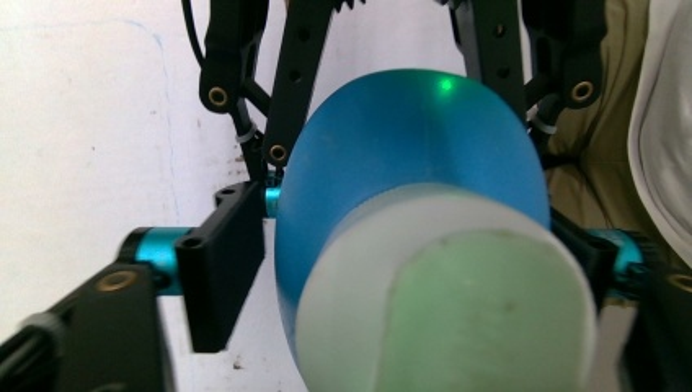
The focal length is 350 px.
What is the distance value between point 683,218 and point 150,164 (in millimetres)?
479

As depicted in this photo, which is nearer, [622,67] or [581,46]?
[581,46]

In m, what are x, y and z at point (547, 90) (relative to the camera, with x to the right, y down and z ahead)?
(0.063, -0.032, 0.108)

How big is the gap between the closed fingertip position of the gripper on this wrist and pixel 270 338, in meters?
0.234

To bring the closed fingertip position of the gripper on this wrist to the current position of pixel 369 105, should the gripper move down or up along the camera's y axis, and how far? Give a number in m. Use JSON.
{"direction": "up", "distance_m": 0.024}

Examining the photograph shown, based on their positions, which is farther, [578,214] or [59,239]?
[578,214]

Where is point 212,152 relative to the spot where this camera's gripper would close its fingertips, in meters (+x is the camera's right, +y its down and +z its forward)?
(-0.119, -0.041, 0.178)

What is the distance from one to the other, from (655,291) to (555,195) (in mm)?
411

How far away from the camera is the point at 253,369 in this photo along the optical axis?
0.997ft

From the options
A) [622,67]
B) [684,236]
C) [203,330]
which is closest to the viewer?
[203,330]

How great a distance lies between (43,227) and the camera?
11.81 inches

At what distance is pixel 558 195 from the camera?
41.8 cm

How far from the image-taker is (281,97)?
107mm

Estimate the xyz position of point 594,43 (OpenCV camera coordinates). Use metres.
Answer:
(0.068, -0.041, 0.095)

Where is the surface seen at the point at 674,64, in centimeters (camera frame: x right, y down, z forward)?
(31.1, -12.3, 33.1)

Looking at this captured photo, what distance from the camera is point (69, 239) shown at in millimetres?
300

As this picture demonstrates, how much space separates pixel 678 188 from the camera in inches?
12.78

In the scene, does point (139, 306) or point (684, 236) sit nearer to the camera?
point (139, 306)

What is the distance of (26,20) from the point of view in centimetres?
28.8

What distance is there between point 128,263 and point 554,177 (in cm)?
47.9

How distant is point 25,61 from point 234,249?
337 mm

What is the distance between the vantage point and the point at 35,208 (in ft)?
0.981

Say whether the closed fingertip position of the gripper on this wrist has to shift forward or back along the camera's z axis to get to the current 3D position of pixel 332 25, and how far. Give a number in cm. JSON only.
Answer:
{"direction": "forward", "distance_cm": 16.8}

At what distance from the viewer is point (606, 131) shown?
0.392 metres

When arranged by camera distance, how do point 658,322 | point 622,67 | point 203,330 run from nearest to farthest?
point 658,322 → point 203,330 → point 622,67

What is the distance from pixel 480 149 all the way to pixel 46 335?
8.3 centimetres

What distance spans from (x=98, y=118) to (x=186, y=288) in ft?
0.946
